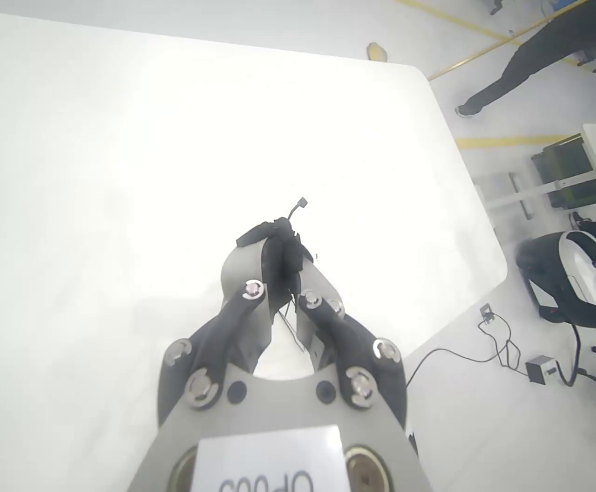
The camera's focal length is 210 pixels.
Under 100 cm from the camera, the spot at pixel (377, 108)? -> yes
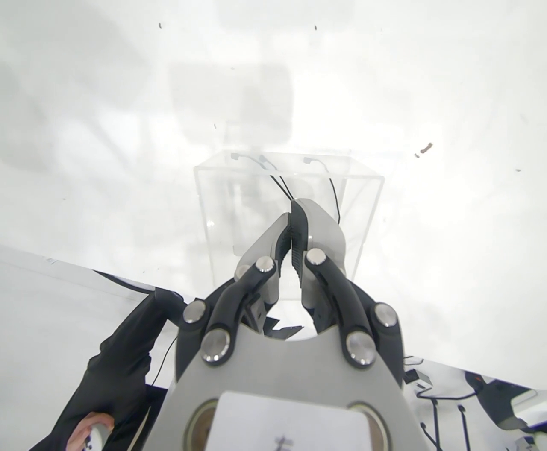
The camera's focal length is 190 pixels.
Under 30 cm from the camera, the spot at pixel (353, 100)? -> yes
